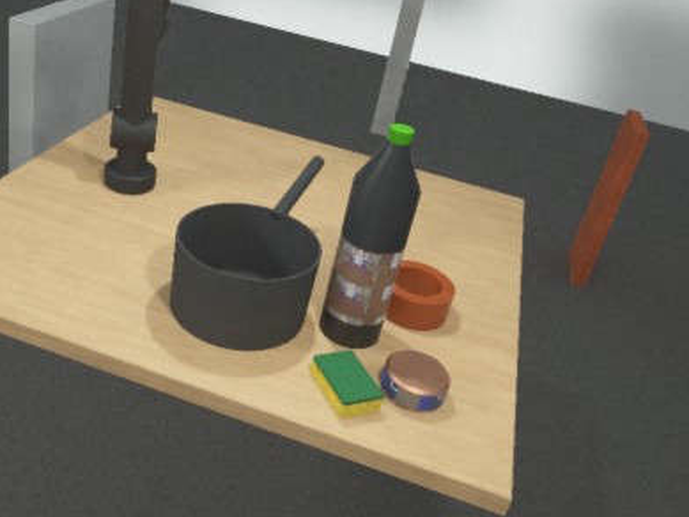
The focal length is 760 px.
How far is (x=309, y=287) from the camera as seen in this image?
3.334 feet

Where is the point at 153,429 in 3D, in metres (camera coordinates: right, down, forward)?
(-0.495, 0.442, 1.963)

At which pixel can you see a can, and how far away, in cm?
(415, 381), 97.5 cm

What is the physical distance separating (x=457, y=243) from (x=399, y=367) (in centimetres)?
45.2

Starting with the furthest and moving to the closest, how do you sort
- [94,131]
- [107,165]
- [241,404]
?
[94,131] > [107,165] > [241,404]

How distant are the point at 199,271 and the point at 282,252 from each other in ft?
0.657

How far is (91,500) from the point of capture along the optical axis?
174.0cm

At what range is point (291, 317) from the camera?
1.013 metres

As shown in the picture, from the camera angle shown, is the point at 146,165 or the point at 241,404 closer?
the point at 241,404

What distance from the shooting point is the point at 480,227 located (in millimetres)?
1465

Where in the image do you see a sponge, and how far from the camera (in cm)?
[346, 383], 95.4 cm

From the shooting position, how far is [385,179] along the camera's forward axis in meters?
0.941

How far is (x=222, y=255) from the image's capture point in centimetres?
113.9

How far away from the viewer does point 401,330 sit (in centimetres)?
112.4

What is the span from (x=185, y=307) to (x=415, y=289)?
38.3cm

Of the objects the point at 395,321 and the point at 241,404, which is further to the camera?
the point at 395,321

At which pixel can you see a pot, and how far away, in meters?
(245, 254), 1.147 meters

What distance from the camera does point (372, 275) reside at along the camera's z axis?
0.999 metres

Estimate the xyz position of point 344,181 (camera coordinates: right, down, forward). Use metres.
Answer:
(0.000, -0.154, 1.514)

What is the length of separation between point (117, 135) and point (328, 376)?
57.0 cm
